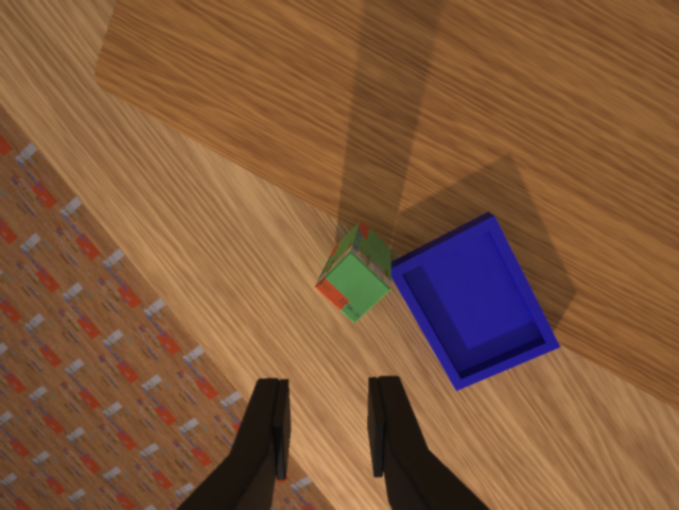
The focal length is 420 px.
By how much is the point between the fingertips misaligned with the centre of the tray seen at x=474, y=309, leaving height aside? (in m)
0.067
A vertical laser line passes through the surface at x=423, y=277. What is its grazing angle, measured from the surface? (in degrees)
90
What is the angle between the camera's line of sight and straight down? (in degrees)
16
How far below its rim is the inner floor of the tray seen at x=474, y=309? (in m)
0.008
